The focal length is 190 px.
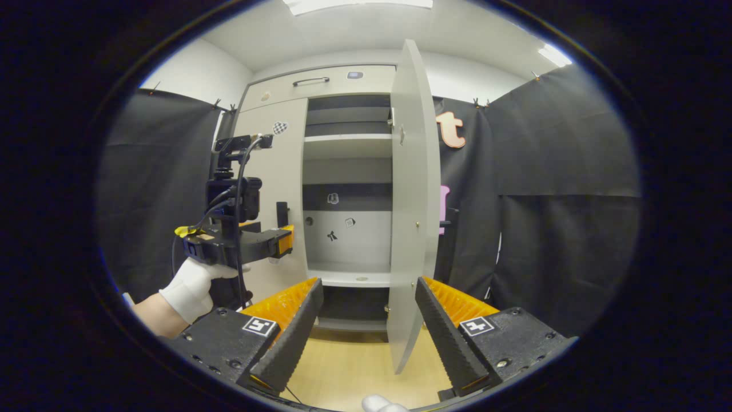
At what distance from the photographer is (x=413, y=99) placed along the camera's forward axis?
19.4cm

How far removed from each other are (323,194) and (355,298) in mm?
534

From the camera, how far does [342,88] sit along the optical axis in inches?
16.22

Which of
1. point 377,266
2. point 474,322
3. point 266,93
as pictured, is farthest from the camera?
point 377,266

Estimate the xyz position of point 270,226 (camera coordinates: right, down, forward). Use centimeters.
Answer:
(-26.3, 5.0, 44.5)

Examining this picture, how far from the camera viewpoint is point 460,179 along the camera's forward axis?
3.117ft

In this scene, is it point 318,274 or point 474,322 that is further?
point 318,274

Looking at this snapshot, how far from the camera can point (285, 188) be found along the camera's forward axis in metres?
0.435

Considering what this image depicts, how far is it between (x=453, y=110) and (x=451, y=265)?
3.723ft

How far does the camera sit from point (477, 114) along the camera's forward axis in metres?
0.934

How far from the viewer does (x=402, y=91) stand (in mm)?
254

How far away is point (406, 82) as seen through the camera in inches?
8.38

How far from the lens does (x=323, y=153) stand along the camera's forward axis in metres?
0.580

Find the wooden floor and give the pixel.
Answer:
[354, 366]

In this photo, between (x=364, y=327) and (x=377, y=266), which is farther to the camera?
(x=377, y=266)

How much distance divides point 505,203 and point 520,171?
0.244 meters

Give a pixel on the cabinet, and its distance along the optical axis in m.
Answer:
(319,92), 0.414 m

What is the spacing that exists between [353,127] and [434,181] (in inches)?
24.23

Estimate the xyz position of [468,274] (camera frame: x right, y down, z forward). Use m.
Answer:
(0.648, 0.472, 0.991)
